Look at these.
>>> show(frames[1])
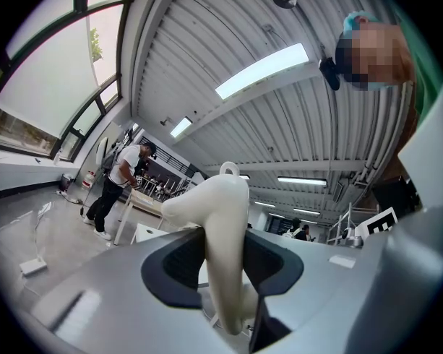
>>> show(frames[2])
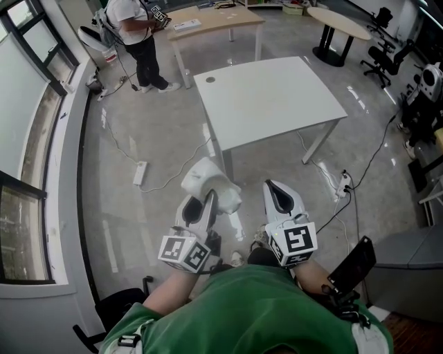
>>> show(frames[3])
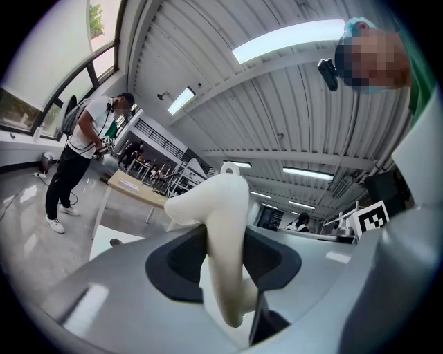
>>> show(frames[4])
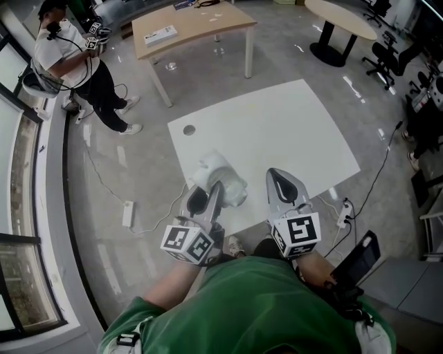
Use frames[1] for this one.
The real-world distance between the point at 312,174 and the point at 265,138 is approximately 1.7 m.
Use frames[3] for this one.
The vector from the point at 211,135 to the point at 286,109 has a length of 2.3 m.
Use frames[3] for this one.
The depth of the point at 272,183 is 4.2 m.
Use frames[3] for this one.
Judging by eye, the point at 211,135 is 3.3 m from the camera.
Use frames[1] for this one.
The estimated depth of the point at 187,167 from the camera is 5.8 m.
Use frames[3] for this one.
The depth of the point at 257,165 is 3.7 m.
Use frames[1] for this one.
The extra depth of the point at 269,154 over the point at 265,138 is 0.4 m.
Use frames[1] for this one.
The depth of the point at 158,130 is 3.7 m.
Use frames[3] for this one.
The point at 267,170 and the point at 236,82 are 3.1 m apart.
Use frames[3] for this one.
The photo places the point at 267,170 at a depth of 3.6 m.
